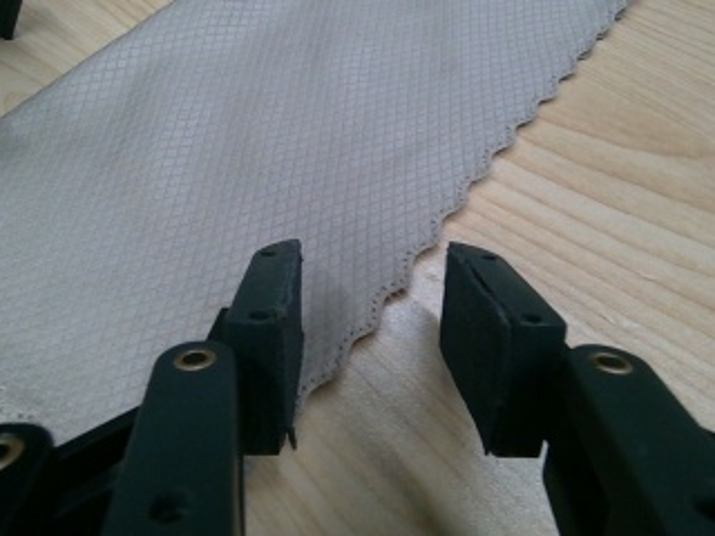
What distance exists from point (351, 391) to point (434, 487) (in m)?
0.025

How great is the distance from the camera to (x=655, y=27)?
0.173 metres

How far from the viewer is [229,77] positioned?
0.152 m

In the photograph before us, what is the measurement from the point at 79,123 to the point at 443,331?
12.1 cm

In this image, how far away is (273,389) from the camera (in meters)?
0.069

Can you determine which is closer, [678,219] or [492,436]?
[492,436]

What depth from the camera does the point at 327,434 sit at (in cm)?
9.9

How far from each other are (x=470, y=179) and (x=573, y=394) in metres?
0.081

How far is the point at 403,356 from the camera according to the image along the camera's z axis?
108 mm

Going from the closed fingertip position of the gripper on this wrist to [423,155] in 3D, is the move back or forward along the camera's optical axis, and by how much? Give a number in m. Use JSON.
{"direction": "forward", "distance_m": 0.026}

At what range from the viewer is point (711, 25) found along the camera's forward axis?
6.85 inches

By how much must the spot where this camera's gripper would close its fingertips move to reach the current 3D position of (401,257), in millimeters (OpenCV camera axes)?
(7, -9, 8)

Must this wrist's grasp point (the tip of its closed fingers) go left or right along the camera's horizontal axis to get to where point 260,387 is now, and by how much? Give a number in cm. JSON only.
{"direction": "left", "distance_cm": 1.7}

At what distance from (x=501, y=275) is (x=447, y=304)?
1.4 cm

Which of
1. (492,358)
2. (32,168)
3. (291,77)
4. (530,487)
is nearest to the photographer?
(492,358)

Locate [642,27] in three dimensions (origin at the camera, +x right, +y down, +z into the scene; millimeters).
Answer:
(99, -84, 172)

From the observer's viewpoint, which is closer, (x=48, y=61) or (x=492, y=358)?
(x=492, y=358)

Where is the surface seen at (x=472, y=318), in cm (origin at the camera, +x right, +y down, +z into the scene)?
(1.9, 0.8, 8.1)

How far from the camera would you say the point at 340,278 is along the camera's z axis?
0.385 feet

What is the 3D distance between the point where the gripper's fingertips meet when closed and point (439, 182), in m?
0.041

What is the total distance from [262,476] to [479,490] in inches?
1.67

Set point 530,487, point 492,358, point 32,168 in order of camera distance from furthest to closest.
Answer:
point 32,168
point 530,487
point 492,358

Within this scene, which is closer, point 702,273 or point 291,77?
point 702,273

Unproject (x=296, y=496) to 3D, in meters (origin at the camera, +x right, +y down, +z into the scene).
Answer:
(-0.012, 0.044, 0.093)

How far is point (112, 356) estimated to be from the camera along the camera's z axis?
93 millimetres

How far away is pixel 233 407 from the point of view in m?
0.058
